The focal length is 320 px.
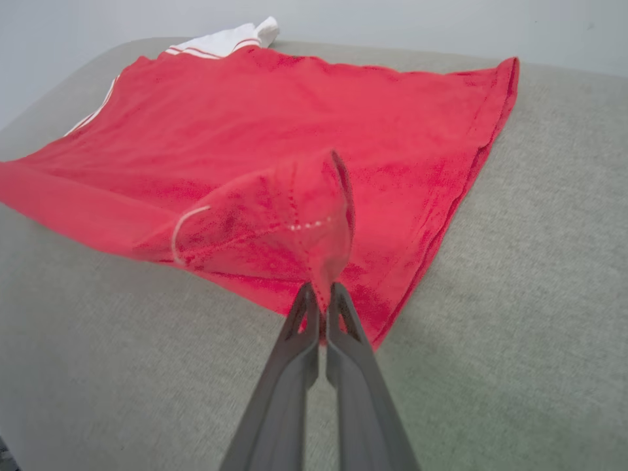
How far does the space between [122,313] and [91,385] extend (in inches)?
1.85

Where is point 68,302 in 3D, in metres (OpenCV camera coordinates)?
(-0.187, 0.051, 0.244)

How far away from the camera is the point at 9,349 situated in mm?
243

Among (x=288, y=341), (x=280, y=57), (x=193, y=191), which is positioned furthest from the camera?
(x=280, y=57)

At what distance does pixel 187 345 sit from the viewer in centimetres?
19.7

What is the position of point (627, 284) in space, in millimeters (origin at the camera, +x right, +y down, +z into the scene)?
(159, 25, 157)

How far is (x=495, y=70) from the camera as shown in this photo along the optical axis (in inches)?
10.09

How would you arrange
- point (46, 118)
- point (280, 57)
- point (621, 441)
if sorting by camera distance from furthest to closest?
point (46, 118) → point (280, 57) → point (621, 441)

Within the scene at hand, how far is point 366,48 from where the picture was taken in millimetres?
360

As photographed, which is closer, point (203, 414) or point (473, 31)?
point (203, 414)

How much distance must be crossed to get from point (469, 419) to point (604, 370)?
6.6cm

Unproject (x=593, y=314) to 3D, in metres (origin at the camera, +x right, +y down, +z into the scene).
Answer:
(0.137, 0.039, 0.154)

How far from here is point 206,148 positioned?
274mm

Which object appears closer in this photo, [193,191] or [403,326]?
[403,326]

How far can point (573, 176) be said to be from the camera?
197mm

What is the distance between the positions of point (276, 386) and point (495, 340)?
0.136 m

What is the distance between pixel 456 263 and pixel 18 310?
1.098 ft

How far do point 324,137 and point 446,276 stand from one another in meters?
0.144

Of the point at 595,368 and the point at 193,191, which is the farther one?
the point at 193,191

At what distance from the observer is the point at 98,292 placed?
23.9 cm

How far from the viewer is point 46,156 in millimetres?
331

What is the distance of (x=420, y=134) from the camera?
239 millimetres

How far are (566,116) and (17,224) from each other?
1.617 ft
